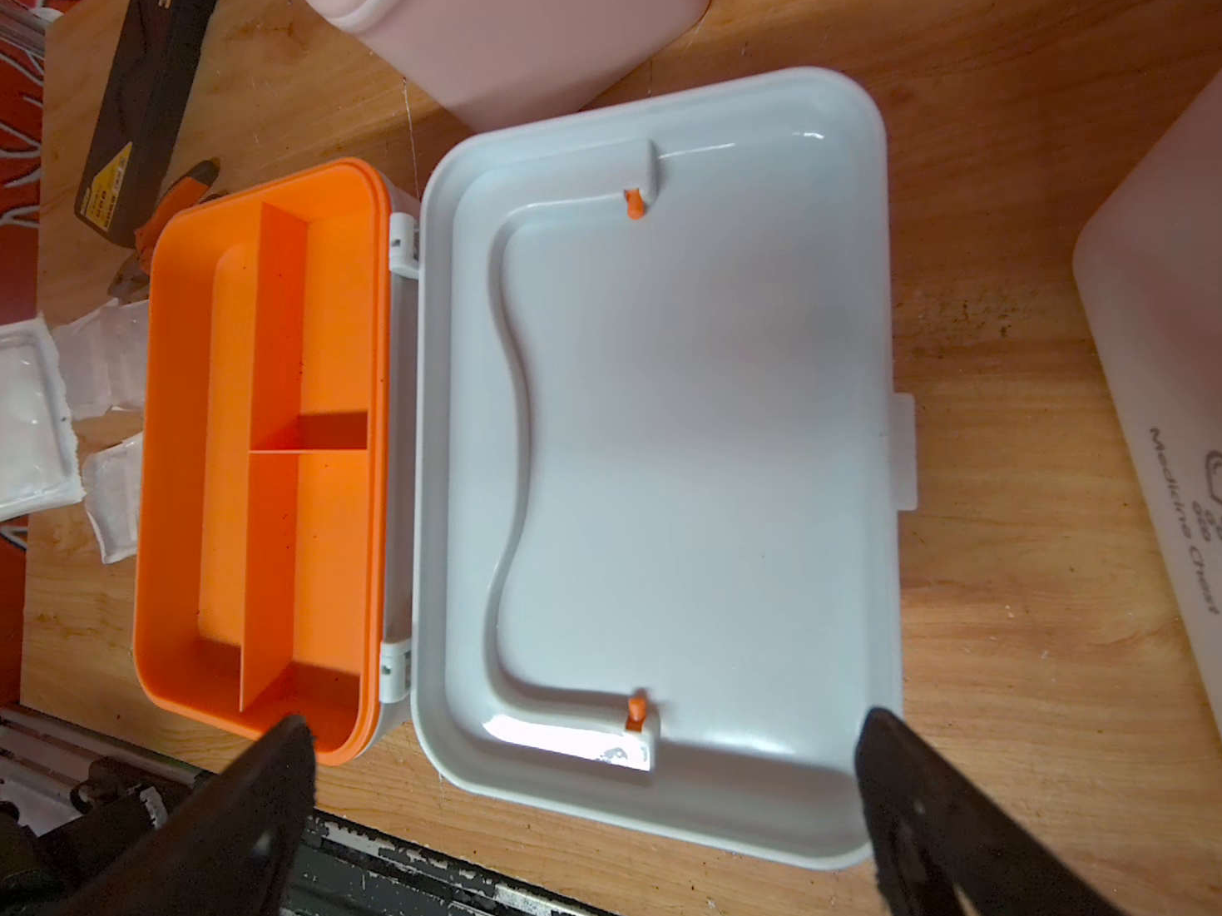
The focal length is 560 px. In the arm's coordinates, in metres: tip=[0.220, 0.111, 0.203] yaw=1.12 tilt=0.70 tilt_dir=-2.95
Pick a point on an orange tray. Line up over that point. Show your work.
Orange tray: pixel (264, 486)
Where the gripper would land: (731, 612)
Error right in the image: about -0.198 m
Error up in the image: about 0.035 m
Image right, in the arm's axes = (cos(yaw), sin(yaw)) = (cos(1.12), sin(1.12)) = (0.436, 0.900)
Image up, in the arm's axes = (-sin(yaw), cos(yaw)) = (-0.900, 0.436)
Move = error right * image right + error up * image up = -0.198 * (0.436, 0.900) + 0.035 * (-0.900, 0.436) = (-0.118, -0.163) m
Goal = tip + move = (0.220, 0.111) + (-0.118, -0.163) = (0.102, -0.052) m
Distance to move = sqrt((-0.118)^2 + (-0.163)^2) = 0.201 m
Lined up already (within 0.02 m)? 0.201 >= 0.02, so no
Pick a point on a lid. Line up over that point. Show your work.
Lid: pixel (669, 427)
Where the gripper would land: (731, 612)
Error right in the image: about -0.022 m
Error up in the image: about 0.058 m
Image right, in the arm's axes = (cos(yaw), sin(yaw)) = (cos(1.12), sin(1.12)) = (0.436, 0.900)
Image up, in the arm's axes = (-sin(yaw), cos(yaw)) = (-0.900, 0.436)
Move = error right * image right + error up * image up = -0.022 * (0.436, 0.900) + 0.058 * (-0.900, 0.436) = (-0.062, 0.005) m
Goal = tip + move = (0.220, 0.111) + (-0.062, 0.005) = (0.158, 0.116) m
Distance to move = sqrt((-0.062)^2 + 0.005^2) = 0.062 m
Lined up already (within 0.02 m)? 0.062 >= 0.02, so no
